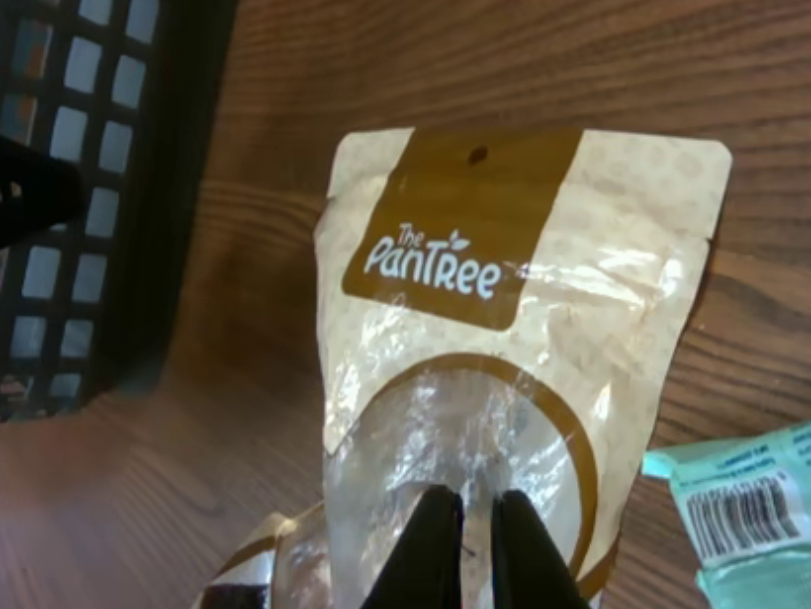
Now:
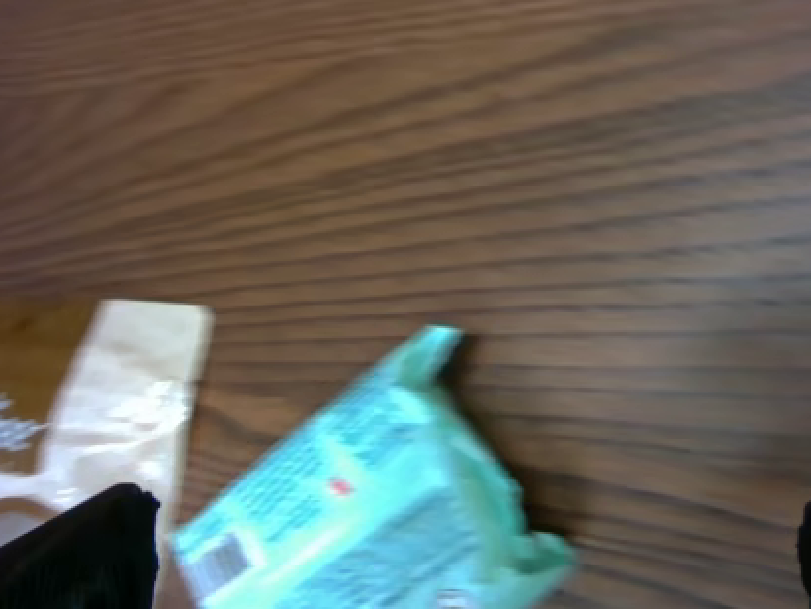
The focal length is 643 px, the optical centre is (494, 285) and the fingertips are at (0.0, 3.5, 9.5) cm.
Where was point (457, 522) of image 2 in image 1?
out of view
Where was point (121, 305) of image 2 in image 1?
[608, 137]
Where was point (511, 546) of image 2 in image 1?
out of view
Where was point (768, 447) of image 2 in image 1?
out of view
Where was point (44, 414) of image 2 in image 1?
[515, 259]
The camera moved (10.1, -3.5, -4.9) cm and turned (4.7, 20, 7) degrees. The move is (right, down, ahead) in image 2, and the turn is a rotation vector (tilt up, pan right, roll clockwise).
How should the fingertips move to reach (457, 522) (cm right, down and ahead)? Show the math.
In image 1: out of view, so can't triangulate
Estimated depth ≈ 15.3 cm
Right of the camera = (x − centre x) × depth ÷ focal length = (457 − 494) × 15.3 ÷ 643 = -0.9 cm
Down from the camera = (y − centre y) × depth ÷ focal length = (522 − 285) × 15.3 ÷ 643 = 5.6 cm
From the fingertips = (right, down, depth) − fingertips = (-0.9, 5.6, 15.3) − (0.0, 3.5, 9.5) = (-0.9, 2.1, 5.8) cm
Between the fingers? no
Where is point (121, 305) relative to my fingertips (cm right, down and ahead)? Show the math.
In image 1: (608, 137)
Lens distortion: small
Without the rotation = (608, 137) rotated by (-4.7, -20, -7) degrees = (366, 193)
Disparity in x = 366 − 121 = 245 px
Pixels from centre = 366 − 494 = -128 px
Depth = (focal length × move right − pixels from centre × move ahead) ÷ disparity = (643 × 10.1 − (-128) × (-4.9)) ÷ 245 = (6494.3 − 627.2) ÷ 245 = 5867.1 ÷ 245 = 23.9 cm
Right of the camera = (x − centre x) × depth ÷ focal length = (121 − 494) × 23.9 ÷ 643 = -13.9 cm
Down from the camera = (y − centre y) × depth ÷ focal length = (305 − 285) × 23.9 ÷ 643 = 0.7 cm
From the fingertips = (right, down, depth) − fingertips = (-13.9, 0.7, 23.9) − (0.0, 3.5, 9.5) = (-13.9, -2.8, 14.4) cm
Between the fingers? no
